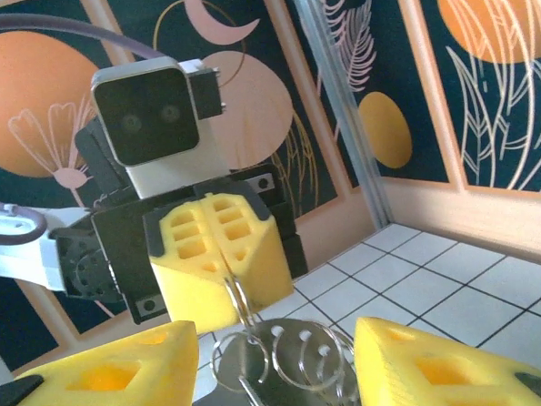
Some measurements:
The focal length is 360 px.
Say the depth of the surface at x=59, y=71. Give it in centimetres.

66.9 cm.

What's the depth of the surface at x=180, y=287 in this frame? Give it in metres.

0.124 m.

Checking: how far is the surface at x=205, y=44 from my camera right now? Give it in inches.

29.7 in.

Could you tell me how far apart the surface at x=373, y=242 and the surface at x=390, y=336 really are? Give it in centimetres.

79.6 cm.

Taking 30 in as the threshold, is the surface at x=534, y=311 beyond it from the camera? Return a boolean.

False

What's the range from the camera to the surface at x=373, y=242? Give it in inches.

33.2 in.

